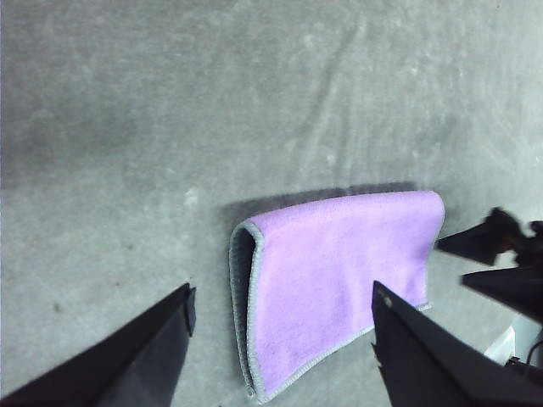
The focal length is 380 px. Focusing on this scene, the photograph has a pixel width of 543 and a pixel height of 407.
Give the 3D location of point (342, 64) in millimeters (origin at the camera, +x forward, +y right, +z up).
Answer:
(308, 48, 110)

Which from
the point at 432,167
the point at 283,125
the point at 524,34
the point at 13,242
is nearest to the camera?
the point at 13,242

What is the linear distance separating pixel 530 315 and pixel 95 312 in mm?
306

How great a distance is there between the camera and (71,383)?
0.236 feet

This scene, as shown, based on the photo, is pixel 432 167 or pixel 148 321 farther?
pixel 432 167

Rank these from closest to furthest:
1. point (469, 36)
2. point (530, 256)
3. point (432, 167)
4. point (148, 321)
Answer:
point (148, 321) < point (530, 256) < point (432, 167) < point (469, 36)

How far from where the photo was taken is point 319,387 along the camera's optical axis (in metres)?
0.32

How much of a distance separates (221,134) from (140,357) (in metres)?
0.17

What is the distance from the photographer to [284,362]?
0.876 ft

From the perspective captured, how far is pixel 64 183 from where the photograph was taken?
0.599 ft

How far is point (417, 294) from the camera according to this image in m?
0.40

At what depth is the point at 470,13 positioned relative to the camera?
45.2cm

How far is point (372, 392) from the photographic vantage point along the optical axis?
367mm

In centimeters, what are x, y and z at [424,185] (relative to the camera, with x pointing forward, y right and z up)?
(40.6, 14.9, 1.9)

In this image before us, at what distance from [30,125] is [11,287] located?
0.239 ft

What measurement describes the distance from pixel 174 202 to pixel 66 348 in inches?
3.52

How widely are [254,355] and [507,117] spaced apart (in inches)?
19.87

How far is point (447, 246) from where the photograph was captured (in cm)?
39.8

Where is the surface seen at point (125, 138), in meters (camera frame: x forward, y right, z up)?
(0.200, -0.081, 0.033)

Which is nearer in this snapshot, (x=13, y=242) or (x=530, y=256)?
(x=13, y=242)

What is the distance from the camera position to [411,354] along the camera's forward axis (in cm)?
9.2

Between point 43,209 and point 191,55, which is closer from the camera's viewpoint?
point 43,209

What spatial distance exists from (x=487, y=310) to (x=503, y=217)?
0.23 metres
